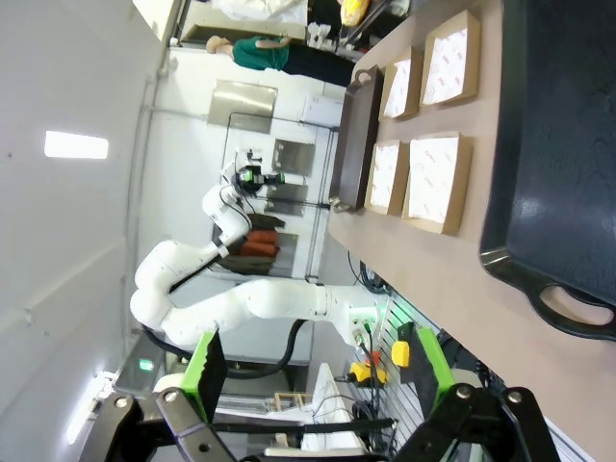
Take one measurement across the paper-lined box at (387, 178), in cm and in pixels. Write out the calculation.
Real size: about 14.4 cm
Edges: (382, 213), (394, 140)
Size in pixels = sqrt((394 - 382)^2 + (213 - 140)^2) = 74 px
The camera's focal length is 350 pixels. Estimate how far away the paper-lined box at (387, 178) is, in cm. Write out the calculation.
Depth = focal length * real size / size in pixels = 350 * 14.4 / 74 = 68.1 cm
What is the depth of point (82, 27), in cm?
194.3
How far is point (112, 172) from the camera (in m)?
3.253
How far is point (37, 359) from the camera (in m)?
2.022
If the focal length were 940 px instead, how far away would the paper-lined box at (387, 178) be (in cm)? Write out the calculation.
Depth = focal length * real size / size in pixels = 940 * 14.4 / 74 = 182.9 cm
